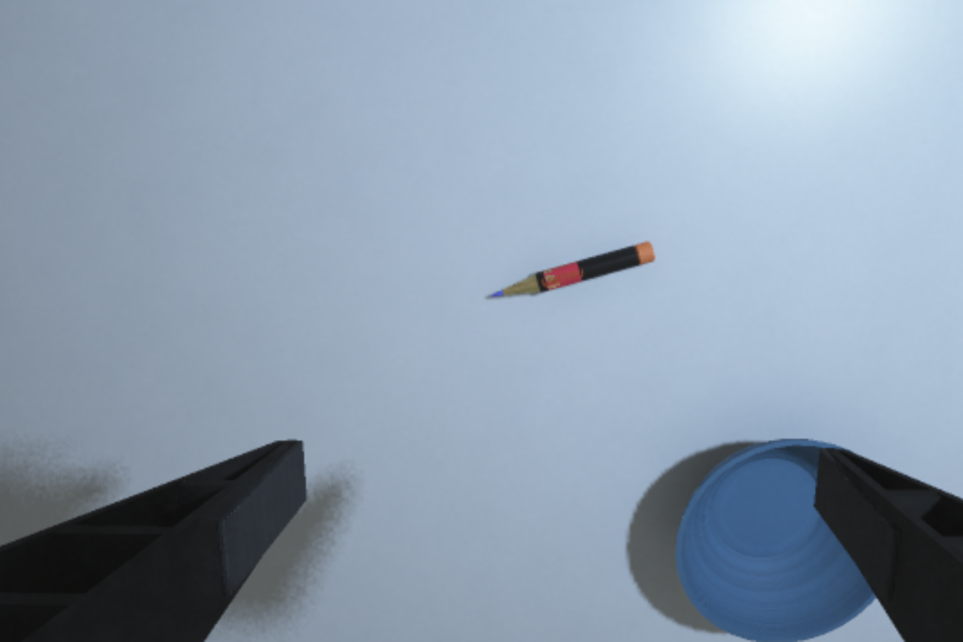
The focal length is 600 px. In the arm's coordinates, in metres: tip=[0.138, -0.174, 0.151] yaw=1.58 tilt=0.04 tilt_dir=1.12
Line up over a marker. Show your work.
Marker: pixel (584, 270)
Spot straight below the gripper: (550, 260)
Error right in the picture ≈ 0.018 m
Error up in the picture ≈ -0.003 m
Picture right, in the arm's axes = (cos(yaw), sin(yaw)) = (cos(1.58), sin(1.58)) = (-0.009, 1.000)
Picture up, in the arm's axes = (-sin(yaw), cos(yaw)) = (-1.000, -0.009)
Move = error right × picture right + error up × picture up = 0.018 × (-0.009, 1.000) + (-0.003) × (-1.000, -0.009) = (0.003, 0.018) m
New position = tip + move = (0.138, -0.174) + (0.003, 0.018) = (0.141, -0.156) m
Length of the move = √(0.003² + 0.018²) = 0.018 m
Lined up already (within 0.02 m)? 0.018 < 0.02, so yes
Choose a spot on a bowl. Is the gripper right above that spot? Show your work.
Bowl: pixel (767, 549)
Spot straight below the gripper: (550, 260)
Error right in the picture ≈ 0.133 m
Error up in the picture ≈ -0.174 m
Picture right, in the arm's axes = (cos(yaw), sin(yaw)) = (cos(1.58), sin(1.58)) = (-0.009, 1.000)
Picture up, in the arm's axes = (-sin(yaw), cos(yaw)) = (-1.000, -0.009)
Move = error right × picture right + error up × picture up = 0.133 × (-0.009, 1.000) + (-0.174) × (-1.000, -0.009) = (0.173, 0.135) m
New position = tip + move = (0.138, -0.174) + (0.173, 0.135) = (0.311, -0.039) m
Length of the move = √(0.173² + 0.135²) = 0.219 m
Lined up (within 0.02 m)? 0.219 ≥ 0.02, so no
